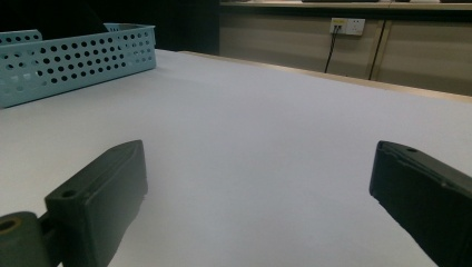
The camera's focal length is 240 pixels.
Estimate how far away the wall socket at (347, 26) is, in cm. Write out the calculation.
Physical size ≈ 16.8 cm
Opposite edges: (331, 26), (364, 26)
Size in pixels = 364 - 331 = 33 px
Distance from the camera = focal length * physical size / size in pixels = 240 * 16.8 / 33 = 122.2 cm
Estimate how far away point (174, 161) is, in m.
0.23
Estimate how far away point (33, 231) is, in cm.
4.8
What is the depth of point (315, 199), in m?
0.19
